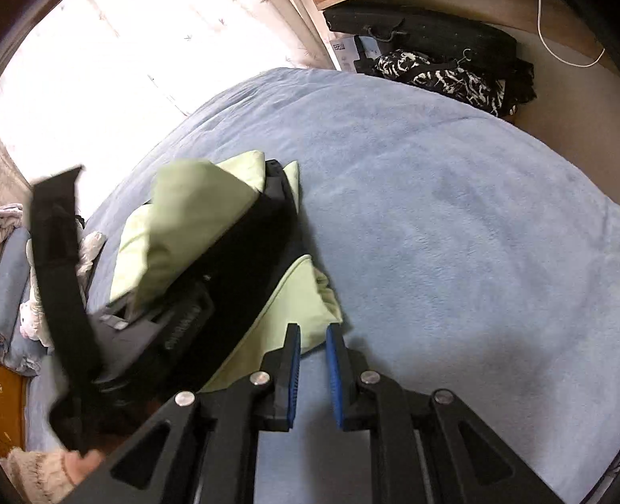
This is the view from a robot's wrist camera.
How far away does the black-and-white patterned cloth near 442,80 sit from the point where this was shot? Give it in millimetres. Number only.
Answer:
461
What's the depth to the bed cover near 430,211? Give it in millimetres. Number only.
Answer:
177
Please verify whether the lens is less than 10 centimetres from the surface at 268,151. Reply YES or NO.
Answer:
NO
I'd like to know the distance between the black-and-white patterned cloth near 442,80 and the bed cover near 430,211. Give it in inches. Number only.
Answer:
22.5
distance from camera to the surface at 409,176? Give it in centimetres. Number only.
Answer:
21.1
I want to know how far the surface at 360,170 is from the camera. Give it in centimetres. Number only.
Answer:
24.6
